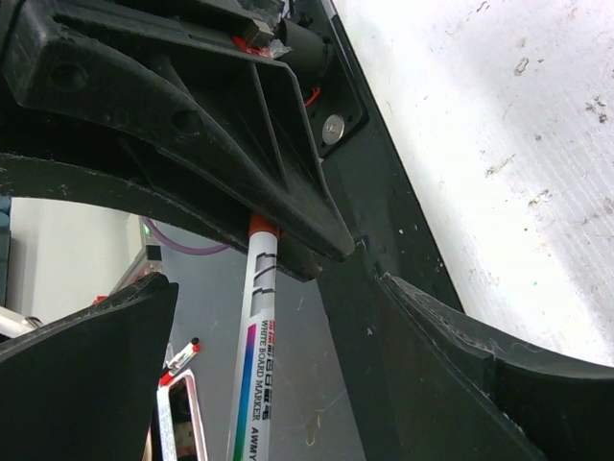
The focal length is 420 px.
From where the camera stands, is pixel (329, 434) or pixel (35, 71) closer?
pixel (35, 71)
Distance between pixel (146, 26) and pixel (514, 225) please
25.3 cm
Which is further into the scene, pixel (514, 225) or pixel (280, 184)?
pixel (514, 225)
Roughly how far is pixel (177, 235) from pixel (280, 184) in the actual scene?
60.8 cm
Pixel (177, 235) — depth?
71.5 cm
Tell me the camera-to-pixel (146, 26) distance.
11.3 cm
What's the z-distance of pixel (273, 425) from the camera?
45.5 cm
